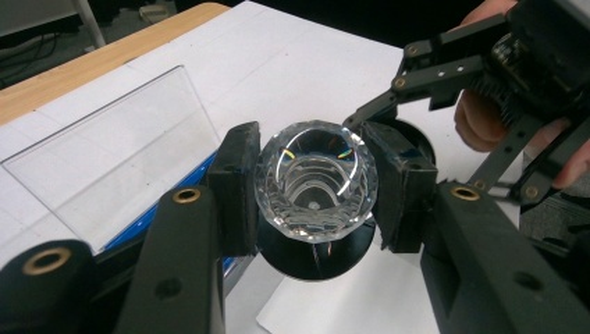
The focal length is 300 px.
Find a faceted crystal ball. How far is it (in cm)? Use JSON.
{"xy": [316, 170], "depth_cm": 9.9}
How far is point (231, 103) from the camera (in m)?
0.366
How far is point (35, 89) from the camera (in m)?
0.384
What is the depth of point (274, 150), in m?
0.097
